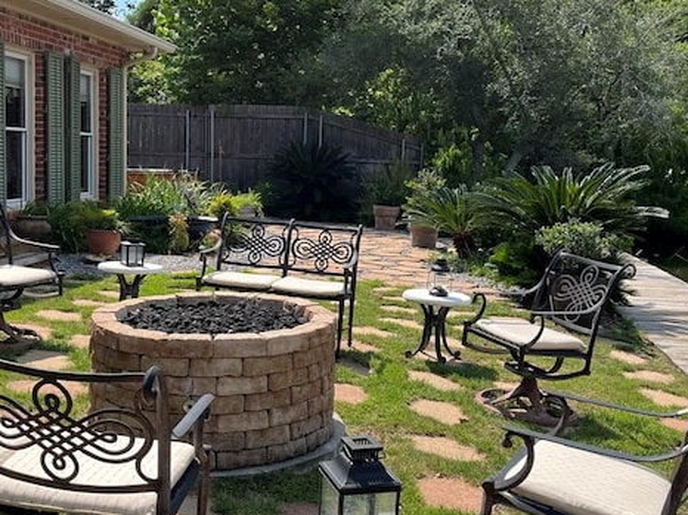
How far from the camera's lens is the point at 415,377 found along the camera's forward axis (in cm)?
468

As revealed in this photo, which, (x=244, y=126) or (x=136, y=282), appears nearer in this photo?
(x=136, y=282)

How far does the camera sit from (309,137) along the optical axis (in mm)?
15144

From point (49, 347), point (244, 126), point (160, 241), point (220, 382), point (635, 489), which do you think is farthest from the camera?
point (244, 126)

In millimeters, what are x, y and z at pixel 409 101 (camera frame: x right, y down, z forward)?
(1408, -3375, 16000)

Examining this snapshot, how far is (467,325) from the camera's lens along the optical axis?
15.7ft

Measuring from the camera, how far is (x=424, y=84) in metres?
14.2

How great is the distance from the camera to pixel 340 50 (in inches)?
581

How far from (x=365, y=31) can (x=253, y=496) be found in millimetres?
12888

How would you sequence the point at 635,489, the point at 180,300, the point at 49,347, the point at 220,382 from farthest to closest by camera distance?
the point at 49,347 > the point at 180,300 > the point at 220,382 > the point at 635,489

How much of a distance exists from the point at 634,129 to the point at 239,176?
7.56 m

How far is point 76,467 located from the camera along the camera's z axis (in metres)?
1.92

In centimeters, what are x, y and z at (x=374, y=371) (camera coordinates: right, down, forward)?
(19, 72, 475)

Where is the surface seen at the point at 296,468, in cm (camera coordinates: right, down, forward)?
(-21, 91, 323)

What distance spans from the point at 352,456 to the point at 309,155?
42.1 ft

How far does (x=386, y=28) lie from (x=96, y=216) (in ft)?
26.3

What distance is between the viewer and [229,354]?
3.04 meters

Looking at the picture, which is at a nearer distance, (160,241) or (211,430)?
(211,430)

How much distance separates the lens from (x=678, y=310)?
7.81 meters

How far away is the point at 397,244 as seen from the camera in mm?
11304

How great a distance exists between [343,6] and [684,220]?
9018 millimetres

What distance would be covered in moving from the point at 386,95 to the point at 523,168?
160 inches

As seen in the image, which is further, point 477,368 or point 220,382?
point 477,368
